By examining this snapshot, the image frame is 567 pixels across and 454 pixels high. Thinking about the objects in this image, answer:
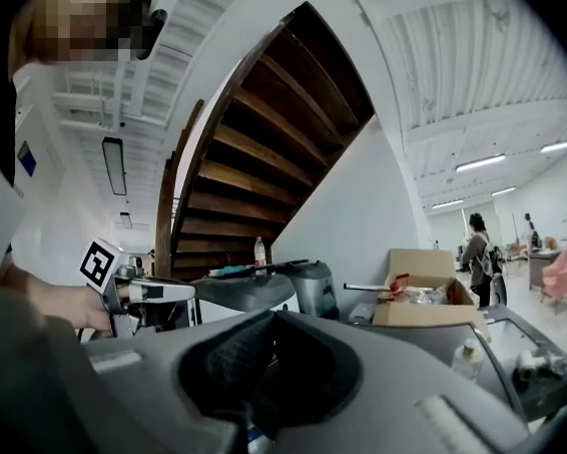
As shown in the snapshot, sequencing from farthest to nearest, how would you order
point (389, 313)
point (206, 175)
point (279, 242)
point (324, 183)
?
1. point (279, 242)
2. point (324, 183)
3. point (206, 175)
4. point (389, 313)

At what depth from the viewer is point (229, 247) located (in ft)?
5.94

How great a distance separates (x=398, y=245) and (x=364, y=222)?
39.5 cm

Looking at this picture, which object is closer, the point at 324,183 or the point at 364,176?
the point at 364,176

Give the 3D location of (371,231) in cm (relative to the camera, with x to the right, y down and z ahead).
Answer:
(87.9, 3.3, 140.9)

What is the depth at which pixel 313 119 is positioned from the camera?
1.16m

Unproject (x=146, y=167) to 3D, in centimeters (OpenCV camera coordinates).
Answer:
(-207.1, -94.2, 172.9)

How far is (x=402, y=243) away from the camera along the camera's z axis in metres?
1.22

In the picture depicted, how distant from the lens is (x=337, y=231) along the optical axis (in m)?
1.62

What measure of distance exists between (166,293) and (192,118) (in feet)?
4.77

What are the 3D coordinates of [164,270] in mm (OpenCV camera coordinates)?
(-1186, 423, 1224)

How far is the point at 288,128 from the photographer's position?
1124 mm

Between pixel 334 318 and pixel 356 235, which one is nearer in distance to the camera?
pixel 334 318

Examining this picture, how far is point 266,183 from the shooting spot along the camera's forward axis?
4.886ft

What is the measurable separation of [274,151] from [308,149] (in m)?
0.31

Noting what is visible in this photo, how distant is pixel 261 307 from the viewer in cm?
55.5

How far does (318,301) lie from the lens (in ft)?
3.66

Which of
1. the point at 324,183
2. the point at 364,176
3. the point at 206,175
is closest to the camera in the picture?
the point at 206,175

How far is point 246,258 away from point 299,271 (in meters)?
1.16

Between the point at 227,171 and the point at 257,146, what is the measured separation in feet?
1.05

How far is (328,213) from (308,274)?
0.80 m

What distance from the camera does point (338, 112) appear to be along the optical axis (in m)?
1.24

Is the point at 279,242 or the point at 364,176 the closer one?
the point at 364,176
